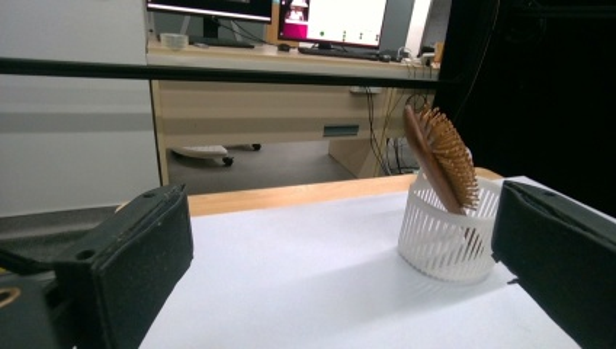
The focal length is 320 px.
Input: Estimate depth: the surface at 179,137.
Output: The surface at 179,137 lies at roughly 141.2 cm from the camera.
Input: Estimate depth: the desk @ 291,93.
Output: The desk @ 291,93 lies at roughly 150.5 cm from the camera.
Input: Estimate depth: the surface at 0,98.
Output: The surface at 0,98 lies at roughly 108.1 cm from the camera.
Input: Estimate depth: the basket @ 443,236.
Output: The basket @ 443,236 lies at roughly 34.1 cm from the camera.
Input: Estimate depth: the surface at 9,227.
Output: The surface at 9,227 lies at roughly 126.2 cm from the camera.
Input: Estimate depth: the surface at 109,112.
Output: The surface at 109,112 lies at roughly 122.3 cm from the camera.
